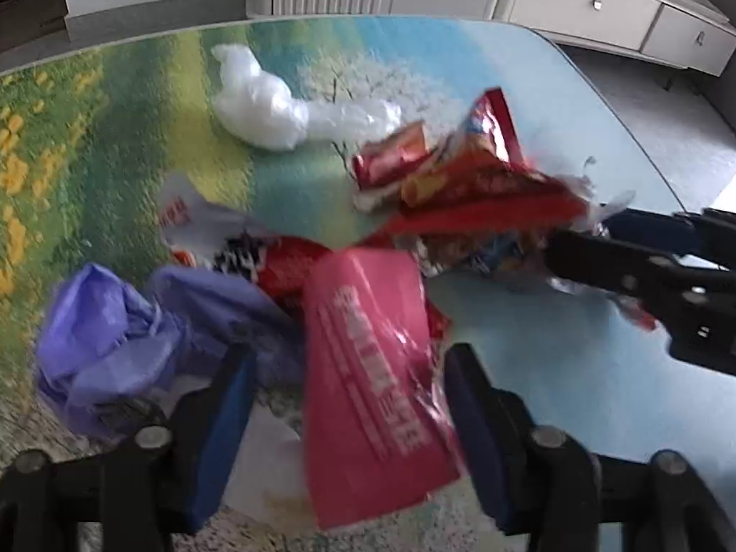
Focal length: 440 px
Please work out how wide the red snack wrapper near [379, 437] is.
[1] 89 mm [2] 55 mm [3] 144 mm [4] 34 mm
4
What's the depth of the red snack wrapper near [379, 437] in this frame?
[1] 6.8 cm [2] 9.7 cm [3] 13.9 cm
2
